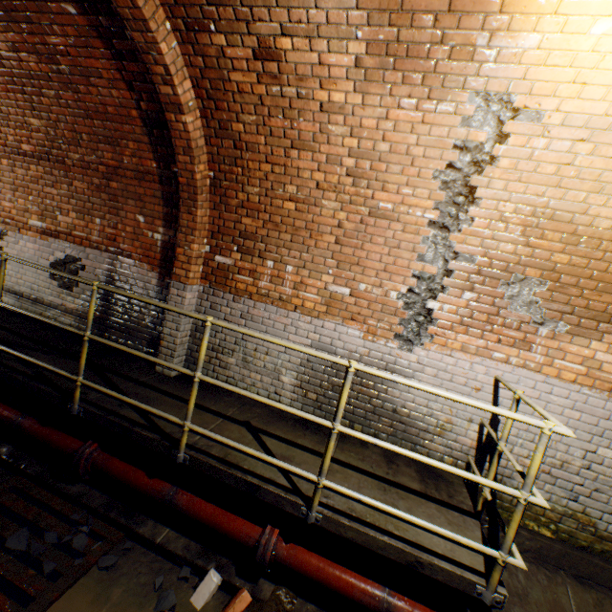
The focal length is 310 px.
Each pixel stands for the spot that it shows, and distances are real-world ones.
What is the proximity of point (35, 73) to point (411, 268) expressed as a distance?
16.7ft

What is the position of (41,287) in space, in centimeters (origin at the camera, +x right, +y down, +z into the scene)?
(-431, -30, 498)

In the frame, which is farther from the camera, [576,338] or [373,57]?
[576,338]

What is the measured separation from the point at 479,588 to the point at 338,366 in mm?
2184

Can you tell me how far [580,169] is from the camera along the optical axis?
99.1 inches

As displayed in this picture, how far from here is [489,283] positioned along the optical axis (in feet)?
10.5

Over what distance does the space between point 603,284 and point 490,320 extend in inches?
39.3

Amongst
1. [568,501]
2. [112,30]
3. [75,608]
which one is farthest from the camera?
[568,501]

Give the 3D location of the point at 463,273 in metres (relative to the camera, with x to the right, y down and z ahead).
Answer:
(1.67, -0.35, 3.24)

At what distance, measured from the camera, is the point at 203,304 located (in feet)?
13.8

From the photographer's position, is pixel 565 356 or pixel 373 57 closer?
pixel 373 57

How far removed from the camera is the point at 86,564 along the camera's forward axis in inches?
99.2

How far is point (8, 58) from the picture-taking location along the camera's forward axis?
146 inches

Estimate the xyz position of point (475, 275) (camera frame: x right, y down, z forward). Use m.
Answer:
(1.78, -0.32, 3.21)

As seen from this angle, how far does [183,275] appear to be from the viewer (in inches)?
157

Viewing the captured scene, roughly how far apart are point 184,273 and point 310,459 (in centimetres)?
271

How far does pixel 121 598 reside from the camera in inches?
94.3

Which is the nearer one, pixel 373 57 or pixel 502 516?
pixel 373 57

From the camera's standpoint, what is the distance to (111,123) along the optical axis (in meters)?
3.86

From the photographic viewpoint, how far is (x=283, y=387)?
396 cm

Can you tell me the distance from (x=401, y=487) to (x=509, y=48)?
369cm

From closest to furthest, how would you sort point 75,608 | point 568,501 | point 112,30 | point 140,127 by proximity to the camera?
point 75,608 < point 112,30 < point 568,501 < point 140,127

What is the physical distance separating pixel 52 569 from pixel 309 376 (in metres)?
2.79
